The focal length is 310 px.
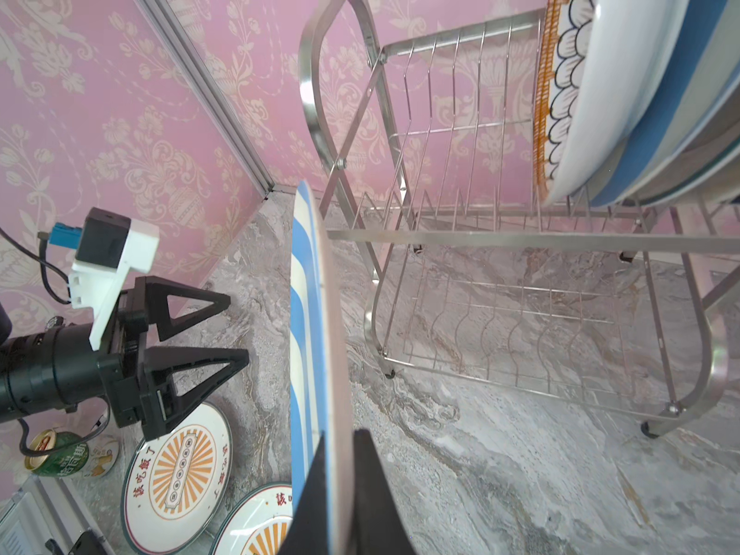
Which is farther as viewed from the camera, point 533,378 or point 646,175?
point 533,378

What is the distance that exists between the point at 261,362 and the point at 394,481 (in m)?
0.290

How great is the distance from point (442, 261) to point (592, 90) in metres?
0.436

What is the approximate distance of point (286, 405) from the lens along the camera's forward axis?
1.669 feet

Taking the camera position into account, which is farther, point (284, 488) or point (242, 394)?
point (242, 394)

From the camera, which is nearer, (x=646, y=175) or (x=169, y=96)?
(x=646, y=175)

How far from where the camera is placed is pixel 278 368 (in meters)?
0.547

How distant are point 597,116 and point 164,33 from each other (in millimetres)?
758

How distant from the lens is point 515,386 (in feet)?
1.474

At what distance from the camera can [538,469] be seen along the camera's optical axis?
1.303 ft

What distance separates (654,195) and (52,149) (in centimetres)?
77.1

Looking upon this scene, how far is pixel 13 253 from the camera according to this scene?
0.468 metres

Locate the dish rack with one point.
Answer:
(521, 235)

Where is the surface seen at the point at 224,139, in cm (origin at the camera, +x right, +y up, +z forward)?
(-36.7, 32.3, 74.5)

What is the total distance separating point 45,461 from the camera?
1.416 feet

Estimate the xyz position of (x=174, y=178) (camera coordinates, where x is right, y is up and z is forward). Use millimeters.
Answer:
(-444, 209, 662)

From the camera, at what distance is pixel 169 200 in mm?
666

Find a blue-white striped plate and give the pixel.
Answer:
(305, 312)

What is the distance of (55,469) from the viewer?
0.445 m
